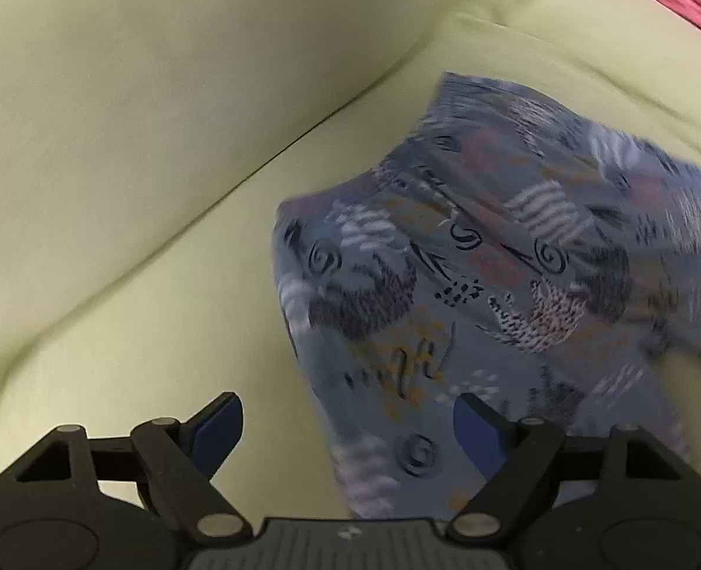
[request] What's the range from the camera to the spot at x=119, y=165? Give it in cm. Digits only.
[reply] 32.6
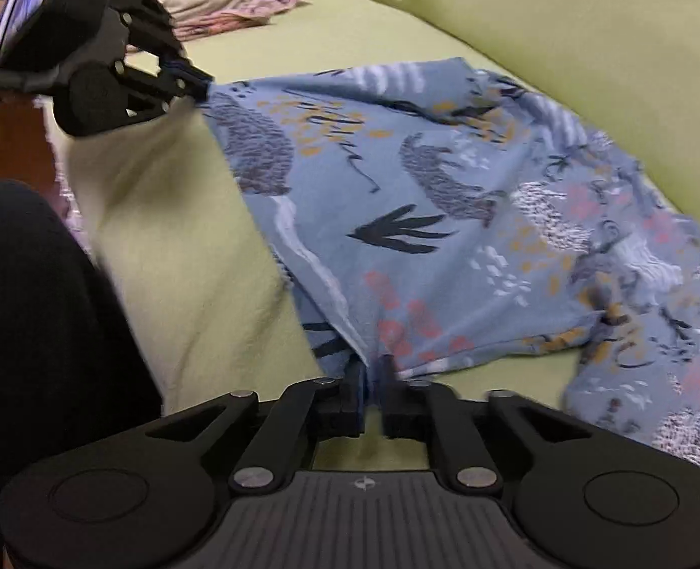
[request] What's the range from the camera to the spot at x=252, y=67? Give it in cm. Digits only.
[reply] 31.5
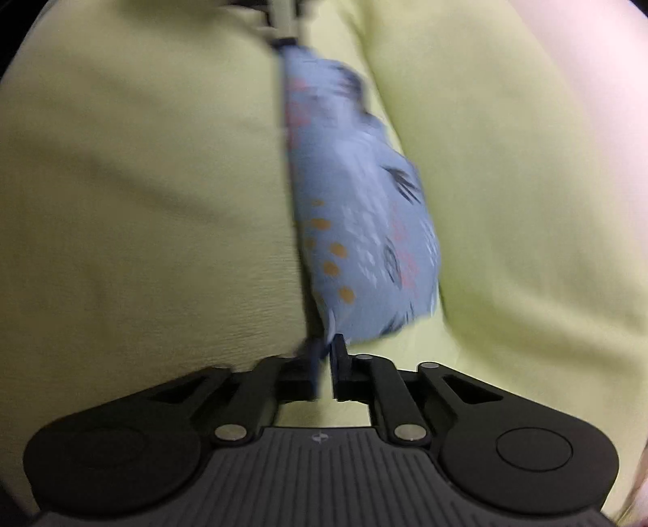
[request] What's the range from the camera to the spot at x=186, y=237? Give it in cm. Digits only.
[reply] 10.0
